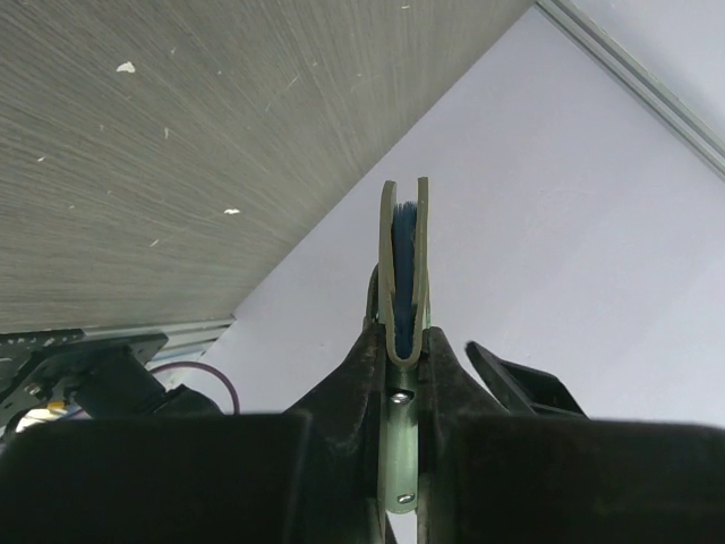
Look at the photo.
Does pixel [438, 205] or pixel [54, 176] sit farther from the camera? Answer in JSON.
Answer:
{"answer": "pixel [438, 205]"}
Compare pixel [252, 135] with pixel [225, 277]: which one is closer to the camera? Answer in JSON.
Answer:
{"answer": "pixel [252, 135]"}
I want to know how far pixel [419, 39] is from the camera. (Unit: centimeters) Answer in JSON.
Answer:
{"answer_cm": 51.4}
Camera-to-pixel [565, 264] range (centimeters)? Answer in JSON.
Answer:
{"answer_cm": 75.0}
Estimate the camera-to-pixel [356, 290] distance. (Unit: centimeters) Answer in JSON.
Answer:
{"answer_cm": 78.1}
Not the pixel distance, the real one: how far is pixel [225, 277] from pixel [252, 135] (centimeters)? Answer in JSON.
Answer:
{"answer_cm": 25.6}
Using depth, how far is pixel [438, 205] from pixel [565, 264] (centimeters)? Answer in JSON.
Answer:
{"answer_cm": 22.2}
